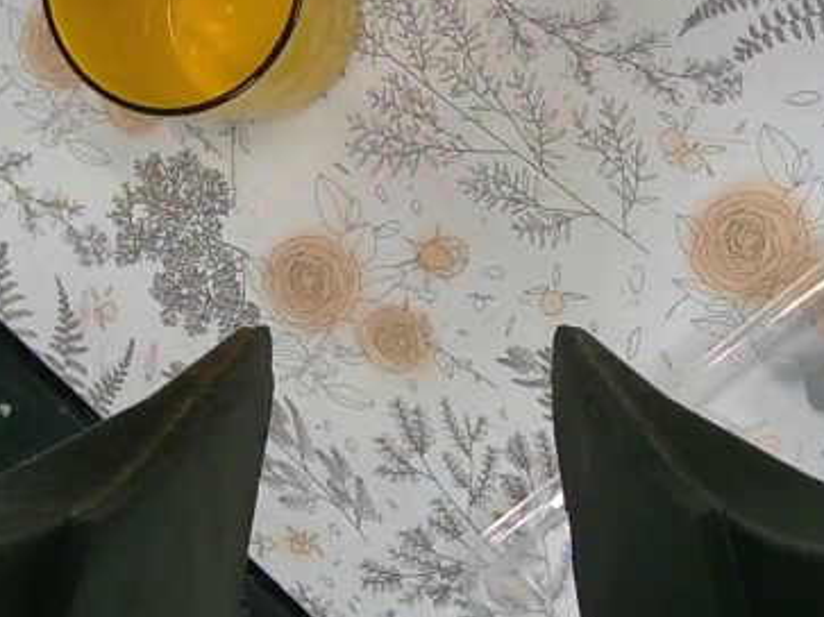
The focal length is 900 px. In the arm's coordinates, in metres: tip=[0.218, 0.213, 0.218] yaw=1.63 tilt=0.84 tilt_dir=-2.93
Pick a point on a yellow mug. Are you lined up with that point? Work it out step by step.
Yellow mug: at (219, 7)
Where the gripper would land if it went straight down: (508, 254)
Offset right in the picture ~ -0.113 m
Offset up in the picture ~ 0.096 m
Picture right, in the arm's axes = (cos(yaw), sin(yaw)) = (cos(1.63), sin(1.63)) = (-0.059, 0.998)
Picture up, in the arm's axes = (-sin(yaw), cos(yaw)) = (-0.998, -0.059)
Move = offset right * picture right + offset up * picture up = -0.113 * (-0.059, 0.998) + 0.096 * (-0.998, -0.059) = (-0.089, -0.118) m
New position = tip + move = (0.218, 0.213) + (-0.089, -0.118) = (0.129, 0.095) m
Distance to move = sqrt((-0.089)**2 + (-0.118)**2) = 0.148 m
Lined up (within 0.02 m)? 0.148 >= 0.02, so no
